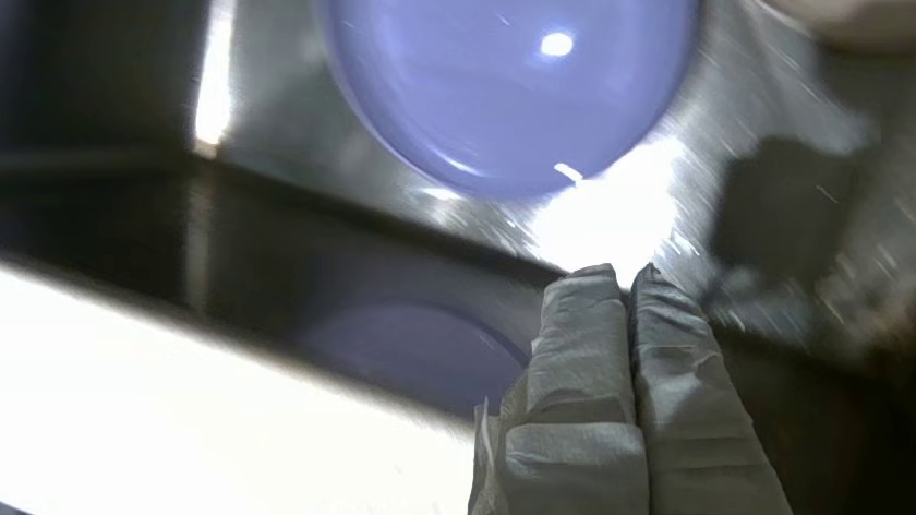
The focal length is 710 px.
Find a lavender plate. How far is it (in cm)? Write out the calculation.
Pixel: (513, 57)
Edge pixels: (336, 71), (685, 71)
Span in pixels = 685 - 336 = 349 px
Real span ≈ 18.8 cm
Depth = focal length × real span / span in pixels = 710 × 18.8 / 349 = 38.2 cm
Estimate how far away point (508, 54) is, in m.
0.375
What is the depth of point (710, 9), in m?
0.386
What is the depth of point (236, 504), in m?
0.257
